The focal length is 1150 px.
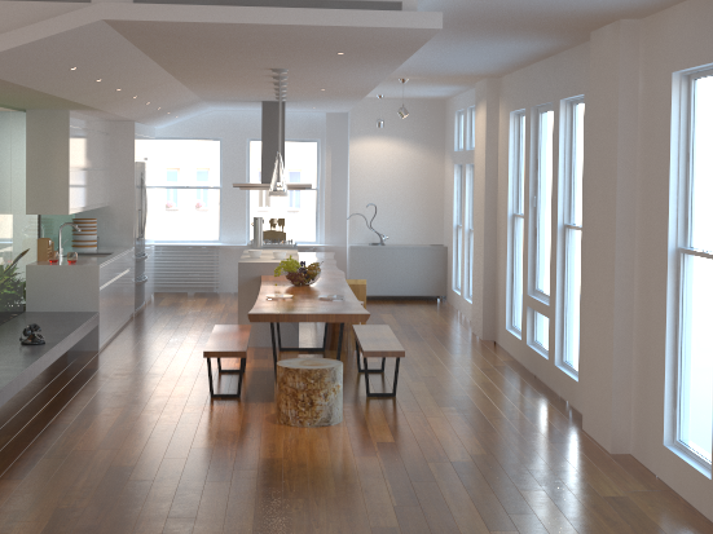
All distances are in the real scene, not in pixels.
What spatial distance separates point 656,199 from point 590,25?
52.6 inches

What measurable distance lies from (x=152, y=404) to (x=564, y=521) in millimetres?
3796

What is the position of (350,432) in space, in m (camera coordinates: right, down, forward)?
(-0.04, 1.10, 7.72)

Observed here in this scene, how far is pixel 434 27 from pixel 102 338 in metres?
6.15

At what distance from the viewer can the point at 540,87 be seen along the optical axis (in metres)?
9.73

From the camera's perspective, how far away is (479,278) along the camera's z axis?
39.6 ft

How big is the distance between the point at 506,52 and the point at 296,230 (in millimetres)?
7548

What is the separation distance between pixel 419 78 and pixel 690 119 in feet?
18.7

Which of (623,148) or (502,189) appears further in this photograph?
(502,189)

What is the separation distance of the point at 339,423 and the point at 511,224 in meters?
3.87

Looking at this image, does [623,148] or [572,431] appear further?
[572,431]

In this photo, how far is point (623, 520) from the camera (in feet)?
19.1

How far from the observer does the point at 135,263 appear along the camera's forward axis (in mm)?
13507

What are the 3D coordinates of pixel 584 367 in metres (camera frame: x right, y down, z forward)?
(1.56, 0.69, 7.81)

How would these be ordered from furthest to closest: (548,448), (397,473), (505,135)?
1. (505,135)
2. (548,448)
3. (397,473)

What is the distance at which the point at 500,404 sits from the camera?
8677mm

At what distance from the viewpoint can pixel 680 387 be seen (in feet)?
21.3

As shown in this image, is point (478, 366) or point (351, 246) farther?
point (351, 246)

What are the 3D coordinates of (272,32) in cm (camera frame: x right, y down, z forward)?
(-48, -133, 648)

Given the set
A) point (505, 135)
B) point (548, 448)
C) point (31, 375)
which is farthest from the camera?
point (505, 135)

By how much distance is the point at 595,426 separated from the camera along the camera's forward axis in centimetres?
752

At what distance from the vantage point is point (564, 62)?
29.1 feet

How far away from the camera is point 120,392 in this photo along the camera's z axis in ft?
29.6
